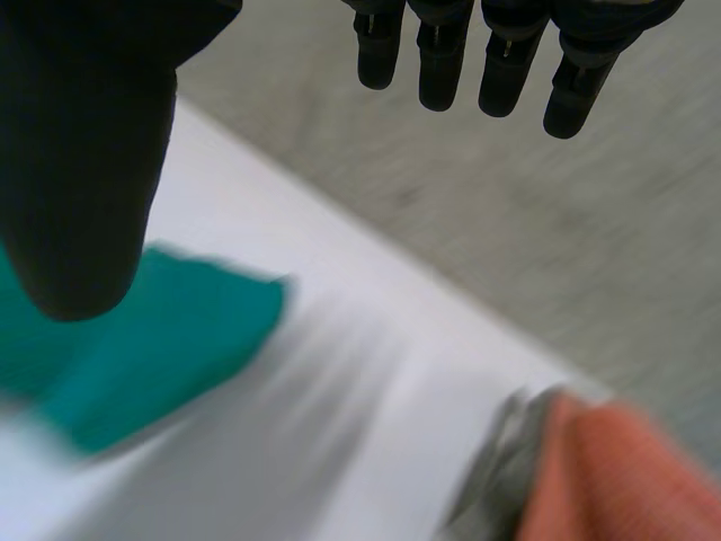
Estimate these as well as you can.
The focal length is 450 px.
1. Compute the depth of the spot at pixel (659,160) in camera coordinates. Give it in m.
Roughly 0.498 m
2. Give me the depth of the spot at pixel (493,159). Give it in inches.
Roughly 21.7 in
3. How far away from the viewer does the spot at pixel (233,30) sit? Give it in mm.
Roughly 605 mm
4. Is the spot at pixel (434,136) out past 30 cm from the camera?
Yes
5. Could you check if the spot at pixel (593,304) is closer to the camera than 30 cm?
No
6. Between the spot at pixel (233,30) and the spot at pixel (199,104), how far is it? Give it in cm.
Roughly 11.4 cm
